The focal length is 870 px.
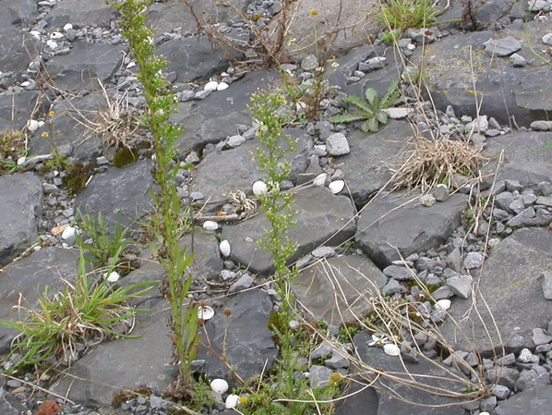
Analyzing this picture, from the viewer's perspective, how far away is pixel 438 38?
135 inches

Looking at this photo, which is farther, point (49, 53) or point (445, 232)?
point (49, 53)

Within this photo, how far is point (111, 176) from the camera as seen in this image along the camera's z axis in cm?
317

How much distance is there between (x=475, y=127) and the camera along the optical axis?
9.91ft

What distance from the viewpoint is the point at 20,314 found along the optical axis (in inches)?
107

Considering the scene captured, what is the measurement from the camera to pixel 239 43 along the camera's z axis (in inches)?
141

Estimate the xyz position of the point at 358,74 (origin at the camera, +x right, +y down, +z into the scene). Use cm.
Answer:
(32, -52, 333)

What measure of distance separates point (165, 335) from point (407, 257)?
77 cm

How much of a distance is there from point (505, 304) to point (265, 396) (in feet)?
2.40

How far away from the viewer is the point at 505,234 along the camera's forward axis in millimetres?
2672

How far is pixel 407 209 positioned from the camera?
2.81 meters

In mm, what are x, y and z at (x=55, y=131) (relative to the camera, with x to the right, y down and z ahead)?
(-867, -298, 3389)

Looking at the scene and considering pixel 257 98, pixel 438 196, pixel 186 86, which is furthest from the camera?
pixel 186 86

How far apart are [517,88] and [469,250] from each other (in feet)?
2.46

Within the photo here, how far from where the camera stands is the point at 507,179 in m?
2.80

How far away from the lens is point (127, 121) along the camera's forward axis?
3297 mm

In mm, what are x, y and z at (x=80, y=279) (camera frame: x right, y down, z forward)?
(-603, 221, 2682)

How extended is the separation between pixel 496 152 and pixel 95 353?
145cm

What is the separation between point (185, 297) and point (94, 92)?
1358 mm

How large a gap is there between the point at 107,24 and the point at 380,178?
65.9 inches

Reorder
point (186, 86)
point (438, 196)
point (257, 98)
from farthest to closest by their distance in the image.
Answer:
point (186, 86), point (438, 196), point (257, 98)

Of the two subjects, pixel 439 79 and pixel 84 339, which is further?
pixel 439 79
